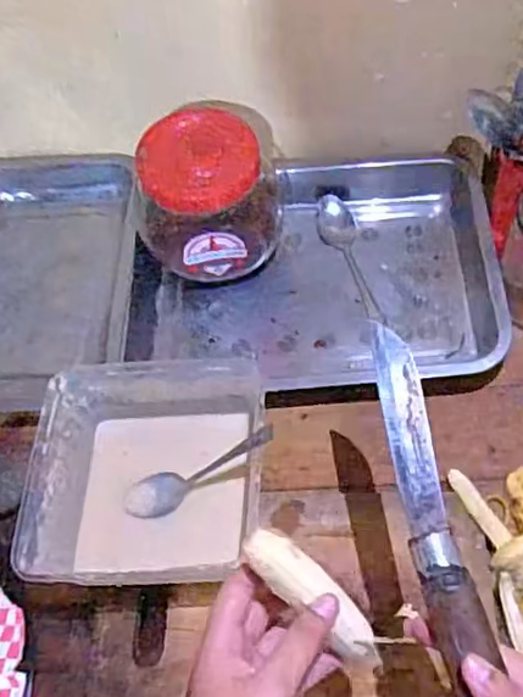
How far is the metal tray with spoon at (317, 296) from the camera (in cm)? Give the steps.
Edges: (130, 293), (499, 263)
Physical span parallel to the image plane ≈ 35.9 cm
Span in pixels = √((499 − 130)² + (293 − 263)²) = 370 px
Focal length ≈ 710 px
Depth = focal length × physical span / span in pixels = 710 × 35.9 / 370 = 68.9 cm
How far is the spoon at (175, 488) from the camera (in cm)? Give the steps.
Edges: (125, 503), (272, 439)
Physical span parallel to the image plane ≈ 12.8 cm
Span in pixels = √((272 − 125)² + (503 − 439)²) = 160 px
Depth = focal length × physical span / span in pixels = 710 × 12.8 / 160 = 56.8 cm
